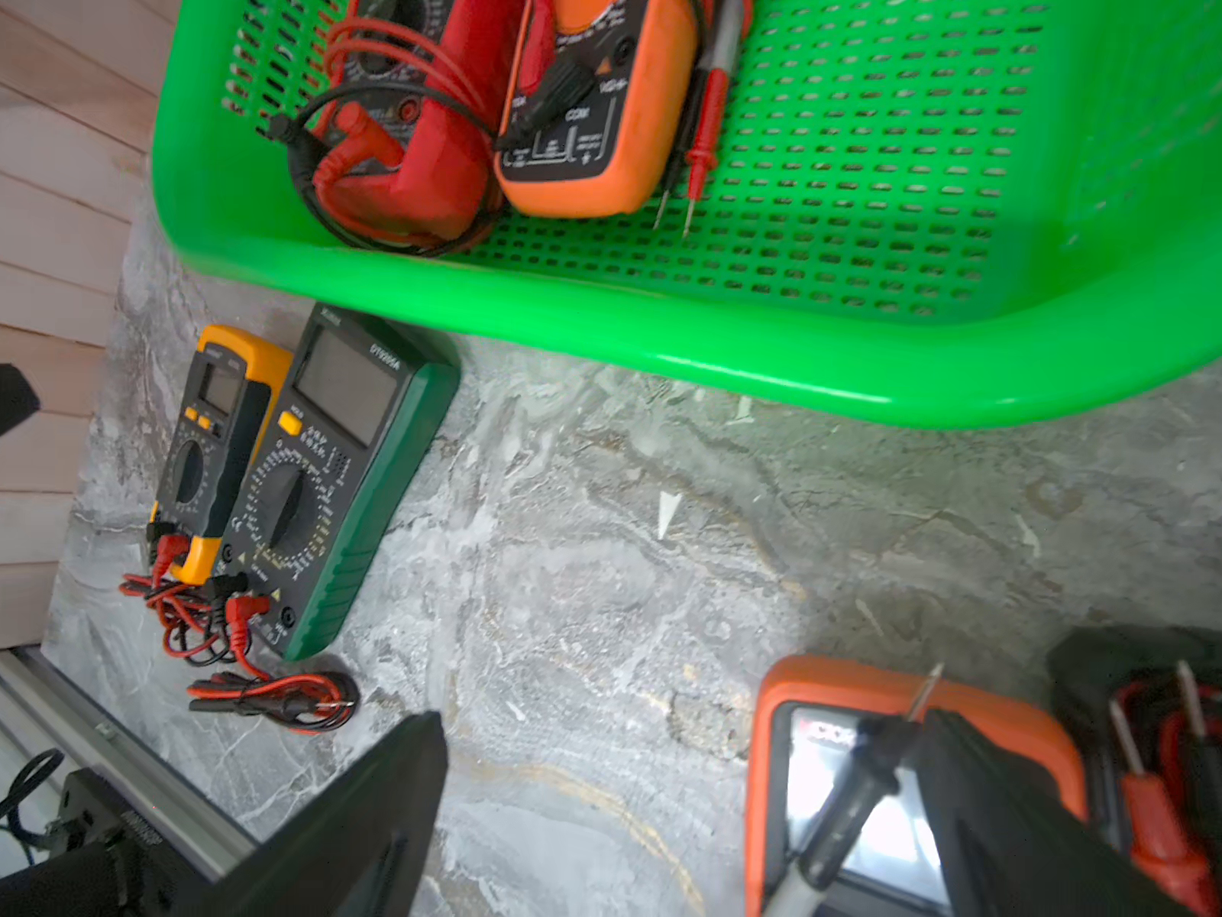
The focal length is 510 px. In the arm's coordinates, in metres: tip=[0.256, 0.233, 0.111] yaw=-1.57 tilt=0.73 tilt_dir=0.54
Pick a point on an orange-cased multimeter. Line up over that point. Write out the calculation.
Orange-cased multimeter: at (782, 690)
Spot straight below the gripper: (776, 667)
Offset right in the image ≈ 0.003 m
Offset up in the image ≈ -0.005 m
Image right, in the arm's axes = (cos(yaw), sin(yaw)) = (cos(-1.57), sin(-1.57)) = (0.001, -1.000)
Image up, in the arm's axes = (-sin(yaw), cos(yaw)) = (1.000, 0.001)
Move = offset right * image right + offset up * image up = 0.003 * (0.001, -1.000) + (-0.005) * (1.000, 0.001) = (-0.005, -0.003) m
Goal = tip + move = (0.256, 0.233) + (-0.005, -0.003) = (0.251, 0.230) m
Distance to move = sqrt((-0.005)^2 + (-0.003)^2) = 0.006 m
Lined up before moving (within 0.02 m)? 0.006 < 0.02, so yes
